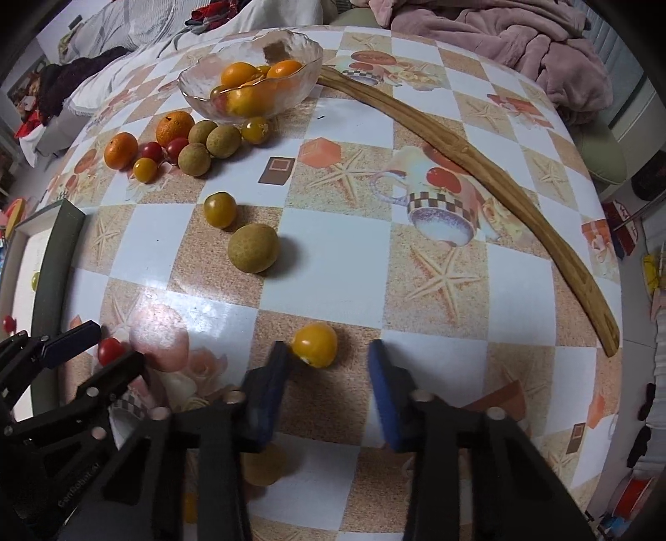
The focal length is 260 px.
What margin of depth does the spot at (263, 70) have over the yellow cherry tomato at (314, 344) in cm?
Approximately 6.1 cm

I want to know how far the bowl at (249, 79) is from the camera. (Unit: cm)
Approximately 16.9 cm

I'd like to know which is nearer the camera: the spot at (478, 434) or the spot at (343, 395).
The spot at (478, 434)

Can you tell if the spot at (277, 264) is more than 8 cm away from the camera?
Yes

